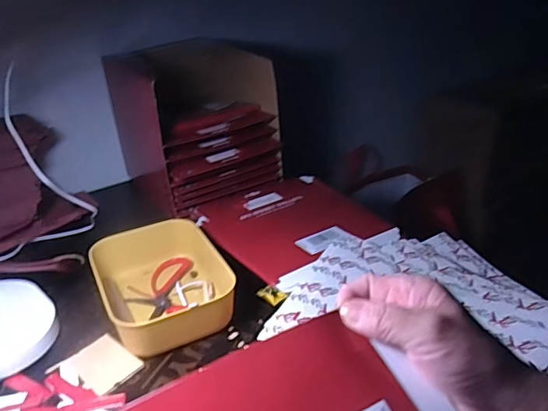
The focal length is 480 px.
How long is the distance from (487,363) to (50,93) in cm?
81.1

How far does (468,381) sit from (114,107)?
78.2cm

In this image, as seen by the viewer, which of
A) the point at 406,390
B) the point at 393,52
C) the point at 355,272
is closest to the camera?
the point at 406,390

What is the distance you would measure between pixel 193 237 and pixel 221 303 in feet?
0.486

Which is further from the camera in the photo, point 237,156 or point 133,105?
point 133,105

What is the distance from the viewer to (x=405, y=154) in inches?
52.83

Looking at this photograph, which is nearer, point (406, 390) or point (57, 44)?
point (406, 390)

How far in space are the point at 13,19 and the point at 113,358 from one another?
580mm

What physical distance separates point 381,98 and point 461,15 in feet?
0.966

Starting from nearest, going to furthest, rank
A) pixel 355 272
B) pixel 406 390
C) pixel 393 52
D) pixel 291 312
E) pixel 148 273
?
pixel 406 390, pixel 291 312, pixel 355 272, pixel 148 273, pixel 393 52

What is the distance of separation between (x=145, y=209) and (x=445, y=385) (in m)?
0.800

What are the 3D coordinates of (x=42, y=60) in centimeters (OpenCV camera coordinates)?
(-39.3, -24.6, 81.6)

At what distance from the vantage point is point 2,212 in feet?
2.312

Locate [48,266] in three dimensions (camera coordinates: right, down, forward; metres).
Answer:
(-0.278, 0.075, 0.594)

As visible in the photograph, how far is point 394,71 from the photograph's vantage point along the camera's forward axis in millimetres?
1260

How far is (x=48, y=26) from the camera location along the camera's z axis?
813 millimetres

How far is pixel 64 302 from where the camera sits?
60.7 cm

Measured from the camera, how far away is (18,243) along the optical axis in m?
0.720

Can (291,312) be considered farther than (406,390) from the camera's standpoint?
Yes

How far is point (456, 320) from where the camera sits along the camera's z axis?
0.288 m

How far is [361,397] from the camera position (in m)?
0.289

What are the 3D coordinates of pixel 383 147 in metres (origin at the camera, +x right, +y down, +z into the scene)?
(0.310, -0.164, 1.364)

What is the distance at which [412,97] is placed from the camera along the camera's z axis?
1263 mm
